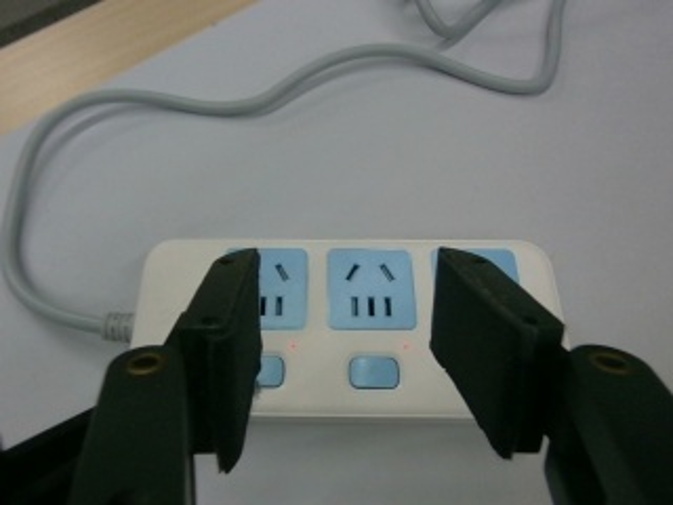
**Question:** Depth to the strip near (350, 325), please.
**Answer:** 17.4cm

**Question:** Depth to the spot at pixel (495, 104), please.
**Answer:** 26.5cm

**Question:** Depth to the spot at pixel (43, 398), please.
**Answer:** 18.5cm

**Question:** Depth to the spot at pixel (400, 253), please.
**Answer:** 18.7cm

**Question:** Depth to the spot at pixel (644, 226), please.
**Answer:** 23.4cm

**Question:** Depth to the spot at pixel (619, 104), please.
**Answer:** 27.0cm

